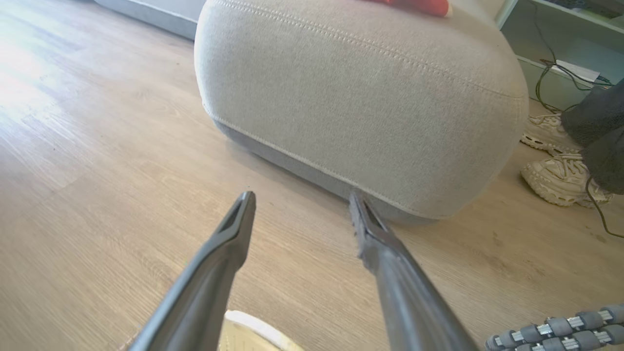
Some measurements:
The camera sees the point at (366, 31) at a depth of 33 centimetres.
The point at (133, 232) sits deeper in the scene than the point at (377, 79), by 11 centimetres.
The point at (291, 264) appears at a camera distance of 44 centimetres.
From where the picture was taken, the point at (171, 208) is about 47 centimetres away.
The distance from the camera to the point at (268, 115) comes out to 43 centimetres.
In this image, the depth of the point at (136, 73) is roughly 78 centimetres.
